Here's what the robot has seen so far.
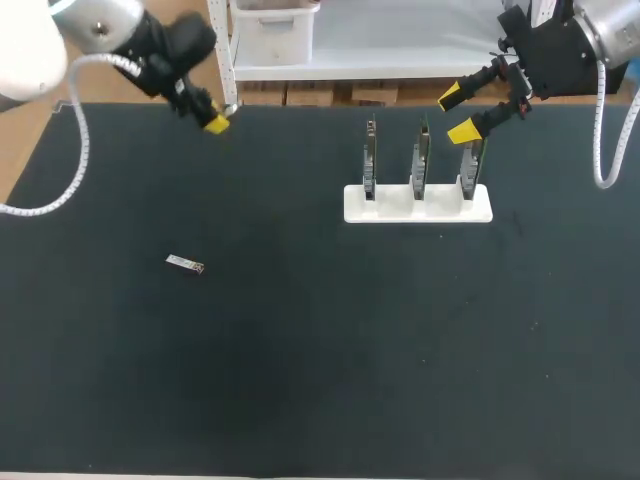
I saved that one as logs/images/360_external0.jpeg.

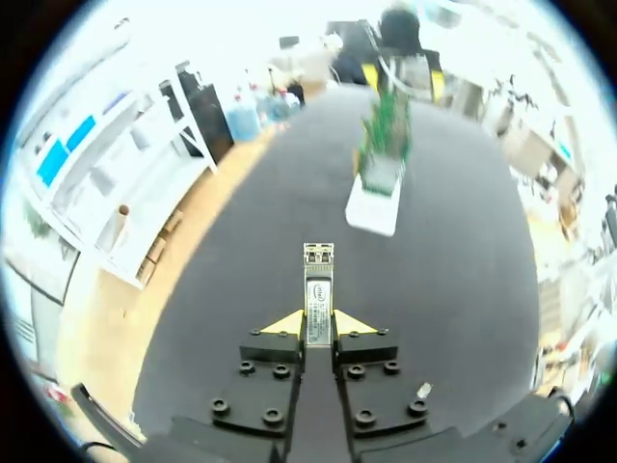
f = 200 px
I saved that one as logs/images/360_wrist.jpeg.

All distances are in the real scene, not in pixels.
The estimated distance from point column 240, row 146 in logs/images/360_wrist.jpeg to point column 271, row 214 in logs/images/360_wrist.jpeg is 1755 mm.
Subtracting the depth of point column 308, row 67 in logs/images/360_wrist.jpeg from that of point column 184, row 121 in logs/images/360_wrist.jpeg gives -1325 mm.
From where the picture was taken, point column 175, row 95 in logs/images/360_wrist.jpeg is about 922 mm away.
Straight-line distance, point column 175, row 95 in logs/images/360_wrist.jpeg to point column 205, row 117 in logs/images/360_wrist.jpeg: 361 mm.
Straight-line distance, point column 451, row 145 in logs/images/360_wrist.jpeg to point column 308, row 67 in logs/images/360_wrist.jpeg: 3116 mm.
